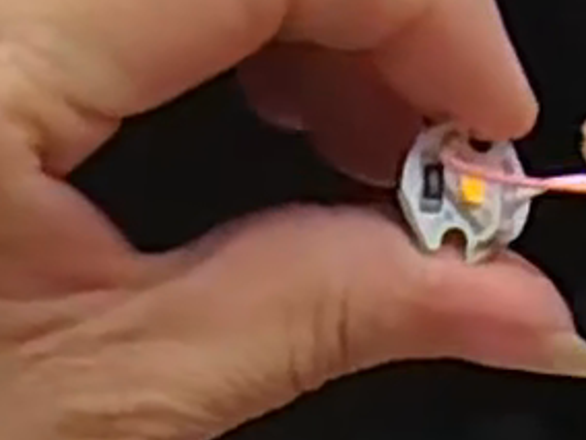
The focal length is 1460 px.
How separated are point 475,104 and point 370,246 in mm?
18

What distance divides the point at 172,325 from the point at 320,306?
15 millimetres

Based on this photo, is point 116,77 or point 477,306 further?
point 477,306

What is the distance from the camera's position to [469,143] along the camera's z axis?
0.509 feet

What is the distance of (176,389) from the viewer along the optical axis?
5.87 inches

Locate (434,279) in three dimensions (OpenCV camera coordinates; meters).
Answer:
(0.015, 0.006, 0.153)

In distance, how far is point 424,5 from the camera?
0.141 m

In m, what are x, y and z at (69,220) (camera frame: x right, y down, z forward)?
(-0.020, 0.000, 0.136)

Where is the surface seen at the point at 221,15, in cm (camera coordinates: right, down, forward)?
(-0.6, -1.8, 13.1)

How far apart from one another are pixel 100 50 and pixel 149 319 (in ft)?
0.105

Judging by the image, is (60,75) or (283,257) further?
(283,257)

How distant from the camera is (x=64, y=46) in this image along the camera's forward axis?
12.6cm

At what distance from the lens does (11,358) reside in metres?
0.139

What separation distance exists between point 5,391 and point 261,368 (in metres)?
0.027

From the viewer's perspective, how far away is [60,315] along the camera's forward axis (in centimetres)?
14.2

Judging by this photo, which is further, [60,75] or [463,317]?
[463,317]

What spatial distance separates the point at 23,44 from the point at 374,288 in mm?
46

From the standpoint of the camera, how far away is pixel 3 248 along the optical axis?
132 mm

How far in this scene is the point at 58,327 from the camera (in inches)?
5.59

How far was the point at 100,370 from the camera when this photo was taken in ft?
0.480
